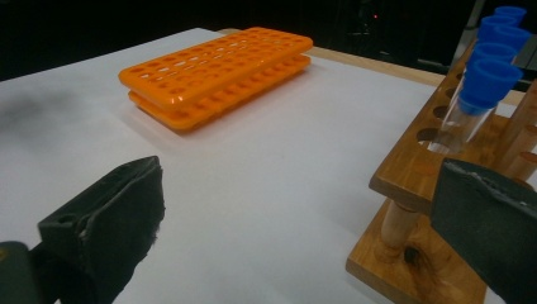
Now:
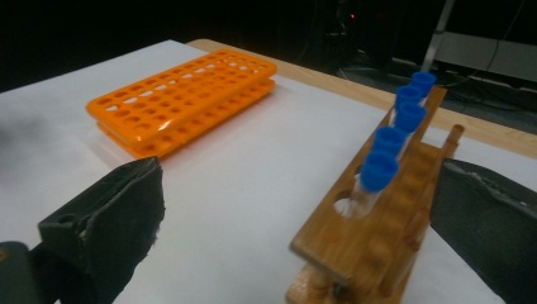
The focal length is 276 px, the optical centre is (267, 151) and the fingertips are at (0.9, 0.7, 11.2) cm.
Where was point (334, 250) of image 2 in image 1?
[430, 183]
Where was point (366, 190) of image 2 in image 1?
[469, 110]
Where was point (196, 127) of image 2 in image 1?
[231, 97]
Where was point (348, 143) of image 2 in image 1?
[396, 115]
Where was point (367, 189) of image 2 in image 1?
[474, 107]
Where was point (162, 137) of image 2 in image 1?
[196, 105]
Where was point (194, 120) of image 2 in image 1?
[228, 91]
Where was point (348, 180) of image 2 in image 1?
[428, 120]
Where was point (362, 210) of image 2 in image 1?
[458, 143]
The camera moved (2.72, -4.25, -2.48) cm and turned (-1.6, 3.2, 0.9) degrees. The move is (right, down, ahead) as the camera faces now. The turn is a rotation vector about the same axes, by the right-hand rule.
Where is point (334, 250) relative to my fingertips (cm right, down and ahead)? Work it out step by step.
Same point in image 1: (430, 183)
Lens distortion: small
With the camera's turn undone = (430, 183) rotated by (1.6, -3.2, -0.9) degrees = (410, 172)
Parallax in y = 172 - 250 = -78 px
Pixels from centre = 172 - 151 = 21 px
Depth = (focal length · move down - pixels from centre · move ahead) / parallax = (276 · (-4.25) - 21 · (-2.48)) / (-78) = (-1173 - (-52.08)) / (-78) = -1120.92 / (-78) = 14.4 cm
Right of the camera = (x - centre x) · depth / focal length = (334 - 267) · 14.4 / 276 = 3.5 cm
Down from the camera = (y - centre y) · depth / focal length = (250 - 151) · 14.4 / 276 = 5.2 cm
Offset = (right, down, depth) - fingertips = (3.5, 5.2, 14.4) - (0.9, 0.7, 11.2) = (2.6, 4.5, 3.2) cm
Between the fingers? no
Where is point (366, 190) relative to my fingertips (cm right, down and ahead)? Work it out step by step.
Same point in image 1: (469, 110)
Lens distortion: small
With the camera's turn undone = (469, 110) rotated by (1.6, -3.2, -0.9) degrees = (446, 101)
Parallax in y = 101 - 190 = -89 px
Pixels from centre = 101 - 151 = -50 px
Depth = (focal length · move down - pixels from centre · move ahead) / parallax = (276 · (-4.25) - (-50) · (-2.48)) / (-89) = (-1173 - 124) / (-89) = -1297 / (-89) = 14.6 cm
Right of the camera = (x - centre x) · depth / focal length = (366 - 267) · 14.6 / 276 = 5.2 cm
Down from the camera = (y - centre y) · depth / focal length = (190 - 151) · 14.6 / 276 = 2.1 cm
Offset = (right, down, depth) - fingertips = (5.2, 2.1, 14.6) - (0.9, 0.7, 11.2) = (4.3, 1.4, 3.4) cm
Between the fingers? no
